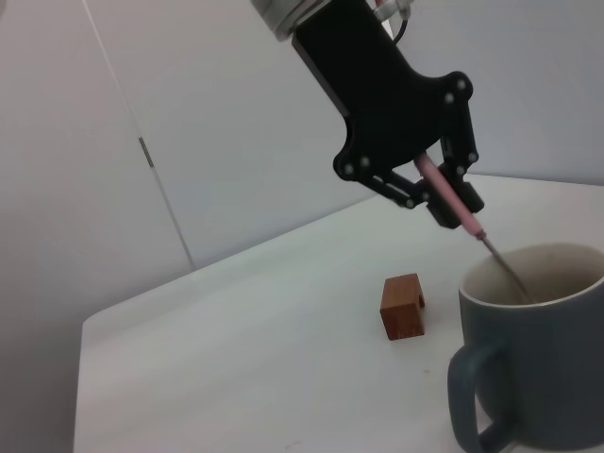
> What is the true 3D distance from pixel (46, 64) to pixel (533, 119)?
62.2 cm
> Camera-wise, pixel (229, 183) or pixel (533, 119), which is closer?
Pixel (533, 119)
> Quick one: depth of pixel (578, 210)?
61.1 cm
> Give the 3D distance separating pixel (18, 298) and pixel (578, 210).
70.9 cm
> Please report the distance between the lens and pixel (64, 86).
75.7 cm
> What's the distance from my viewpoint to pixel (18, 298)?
78.1 cm
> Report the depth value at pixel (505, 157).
79.2 cm
